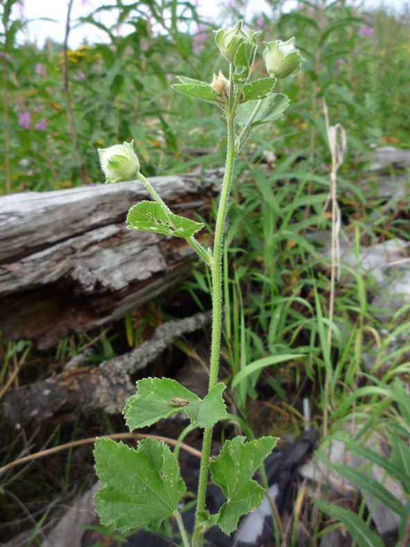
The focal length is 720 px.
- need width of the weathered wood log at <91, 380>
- 1.3 inches.
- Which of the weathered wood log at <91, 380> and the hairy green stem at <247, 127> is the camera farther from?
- The weathered wood log.
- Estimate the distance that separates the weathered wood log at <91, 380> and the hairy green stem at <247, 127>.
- 9.7 inches.
